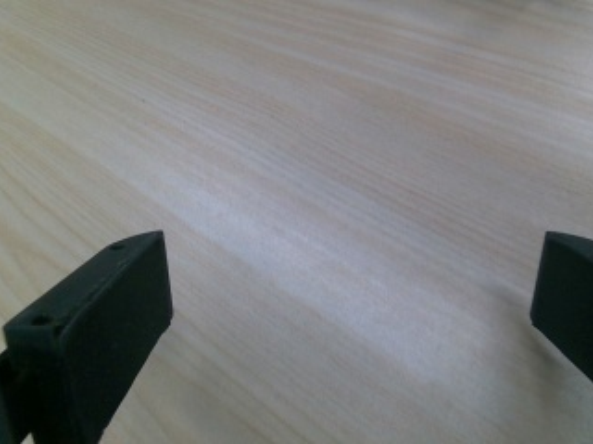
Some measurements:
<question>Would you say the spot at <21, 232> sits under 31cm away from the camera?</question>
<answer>Yes.</answer>
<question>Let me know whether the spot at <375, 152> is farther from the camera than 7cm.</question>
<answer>Yes.</answer>
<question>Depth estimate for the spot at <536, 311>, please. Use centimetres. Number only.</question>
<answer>10.1</answer>
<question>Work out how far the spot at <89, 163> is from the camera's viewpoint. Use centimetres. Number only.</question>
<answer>15.2</answer>
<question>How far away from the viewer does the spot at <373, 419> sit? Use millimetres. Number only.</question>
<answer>97</answer>
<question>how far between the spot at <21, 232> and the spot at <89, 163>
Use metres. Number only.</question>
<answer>0.033</answer>
